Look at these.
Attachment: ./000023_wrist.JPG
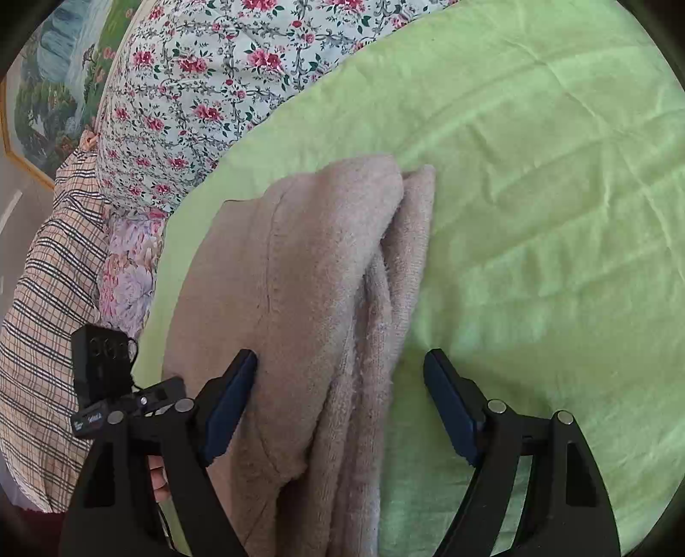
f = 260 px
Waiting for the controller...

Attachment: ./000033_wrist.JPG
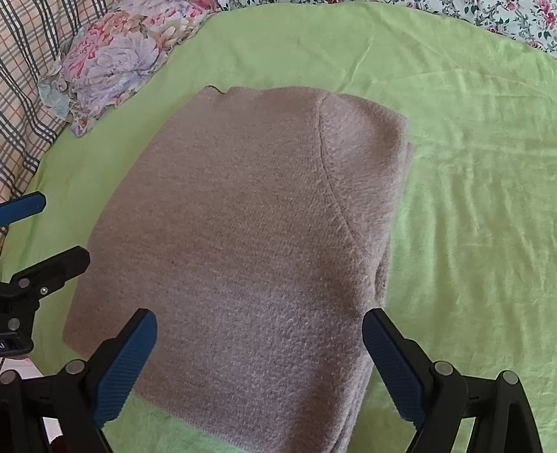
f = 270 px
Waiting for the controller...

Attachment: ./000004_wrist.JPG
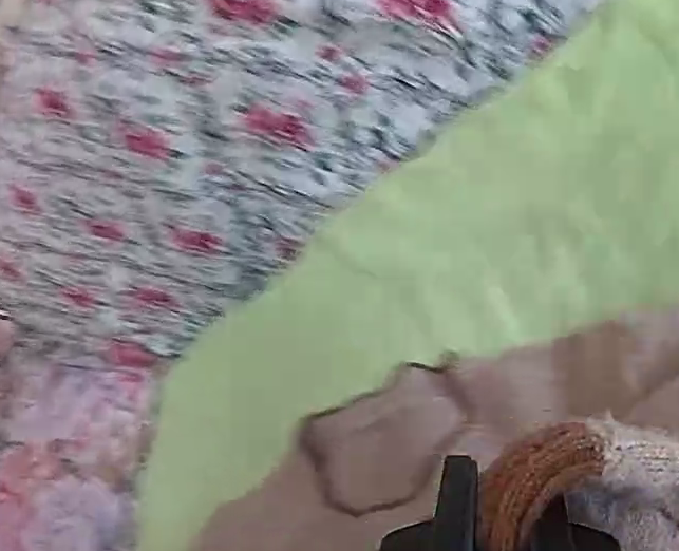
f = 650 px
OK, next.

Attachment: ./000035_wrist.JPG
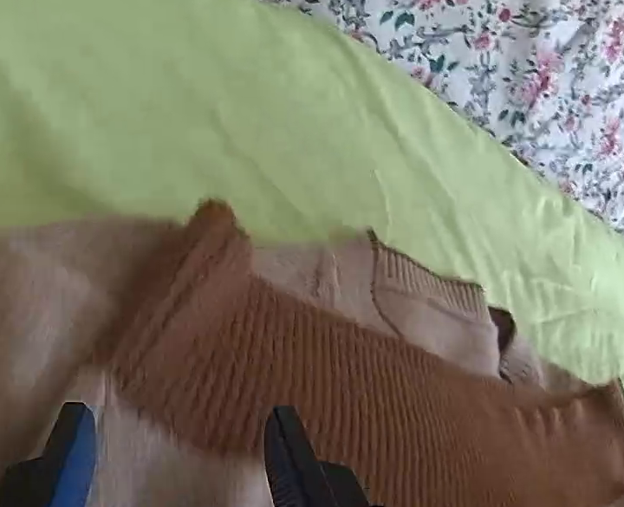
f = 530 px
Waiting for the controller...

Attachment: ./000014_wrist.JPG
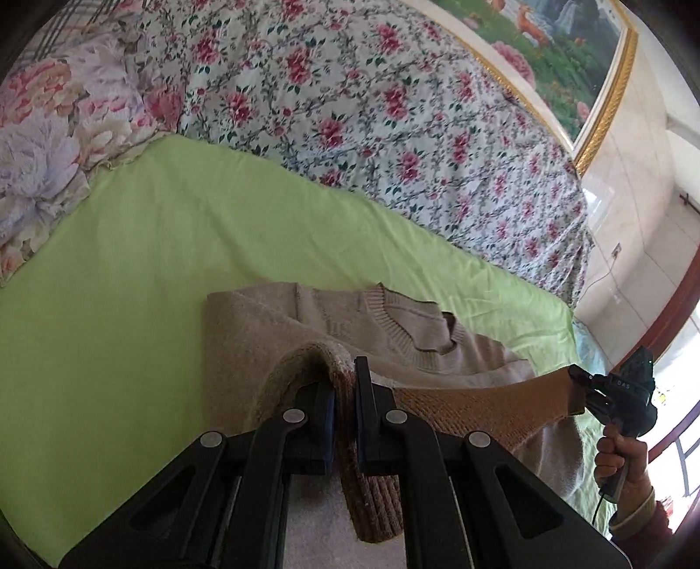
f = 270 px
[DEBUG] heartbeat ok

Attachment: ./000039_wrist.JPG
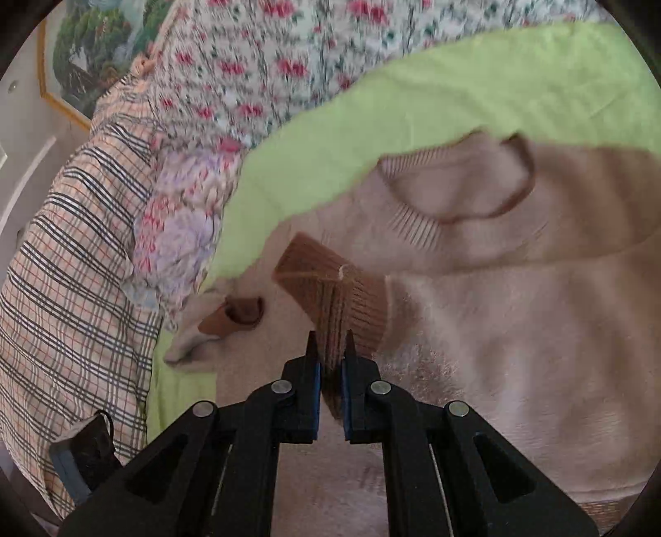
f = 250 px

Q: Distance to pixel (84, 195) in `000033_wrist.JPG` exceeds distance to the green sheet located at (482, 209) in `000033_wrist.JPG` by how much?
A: 122 millimetres
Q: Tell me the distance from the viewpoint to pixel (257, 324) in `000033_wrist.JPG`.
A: 143 millimetres
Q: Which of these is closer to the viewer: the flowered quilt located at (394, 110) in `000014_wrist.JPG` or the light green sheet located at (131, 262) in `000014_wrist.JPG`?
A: The light green sheet
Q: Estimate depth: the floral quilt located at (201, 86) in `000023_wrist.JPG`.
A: 292 millimetres
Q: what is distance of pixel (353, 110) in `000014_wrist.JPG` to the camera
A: 316 millimetres
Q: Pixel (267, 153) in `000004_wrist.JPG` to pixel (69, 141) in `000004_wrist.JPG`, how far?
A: 201 millimetres
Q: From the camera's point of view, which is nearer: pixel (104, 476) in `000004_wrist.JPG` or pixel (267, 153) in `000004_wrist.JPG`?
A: Pixel (267, 153) in `000004_wrist.JPG`
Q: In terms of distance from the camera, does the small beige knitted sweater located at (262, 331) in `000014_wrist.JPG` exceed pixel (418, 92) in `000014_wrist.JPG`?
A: No
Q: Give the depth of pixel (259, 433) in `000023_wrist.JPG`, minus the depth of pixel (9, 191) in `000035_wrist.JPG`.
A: -83 millimetres
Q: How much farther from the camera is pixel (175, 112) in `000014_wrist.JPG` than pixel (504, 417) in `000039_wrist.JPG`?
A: 183 millimetres
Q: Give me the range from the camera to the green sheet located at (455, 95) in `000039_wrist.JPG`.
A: 185 millimetres
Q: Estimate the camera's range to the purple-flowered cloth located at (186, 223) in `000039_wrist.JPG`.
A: 486 millimetres
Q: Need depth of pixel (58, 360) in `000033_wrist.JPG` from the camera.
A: 187 millimetres
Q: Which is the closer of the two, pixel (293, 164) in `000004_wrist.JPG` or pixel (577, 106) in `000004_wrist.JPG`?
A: Pixel (577, 106) in `000004_wrist.JPG`
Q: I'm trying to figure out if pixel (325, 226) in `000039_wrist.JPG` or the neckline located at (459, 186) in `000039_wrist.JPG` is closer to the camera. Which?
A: The neckline located at (459, 186) in `000039_wrist.JPG`
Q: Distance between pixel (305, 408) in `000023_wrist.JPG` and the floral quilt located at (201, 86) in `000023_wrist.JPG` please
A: 466 millimetres
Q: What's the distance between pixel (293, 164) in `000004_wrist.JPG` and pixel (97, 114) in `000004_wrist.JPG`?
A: 180 millimetres
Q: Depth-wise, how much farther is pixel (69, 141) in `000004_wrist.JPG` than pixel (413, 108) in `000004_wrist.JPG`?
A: 107 millimetres
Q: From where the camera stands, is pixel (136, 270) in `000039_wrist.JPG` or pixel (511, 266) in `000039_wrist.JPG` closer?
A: Pixel (511, 266) in `000039_wrist.JPG`
